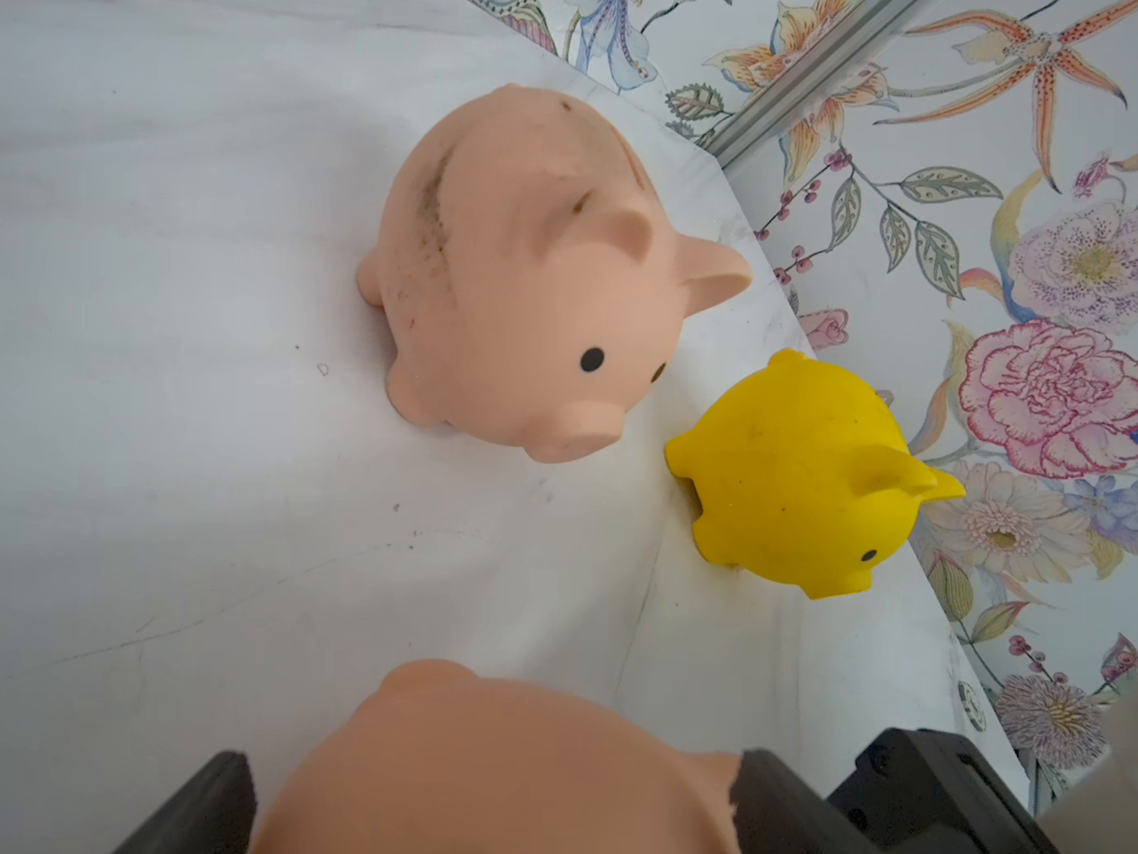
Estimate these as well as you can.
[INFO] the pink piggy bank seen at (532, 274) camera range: 15.2 cm
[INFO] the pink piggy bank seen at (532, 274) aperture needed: 10.3 cm
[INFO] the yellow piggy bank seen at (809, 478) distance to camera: 25.9 cm
